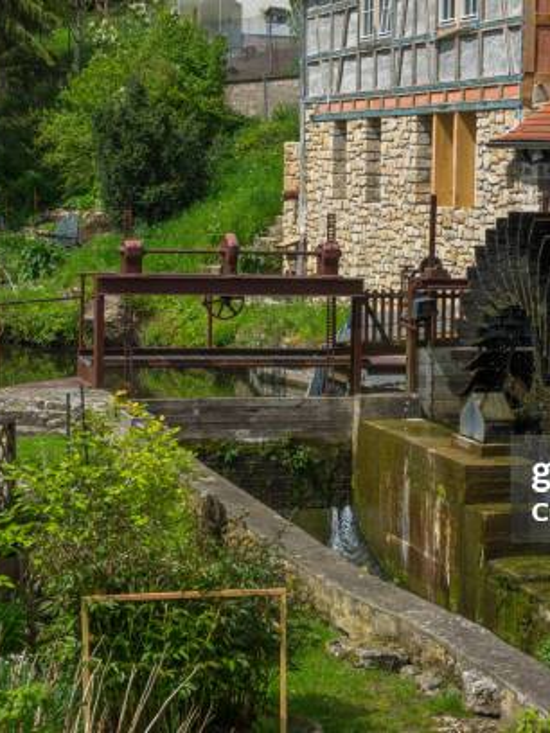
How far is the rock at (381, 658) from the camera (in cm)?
908.6
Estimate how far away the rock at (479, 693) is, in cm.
829.7
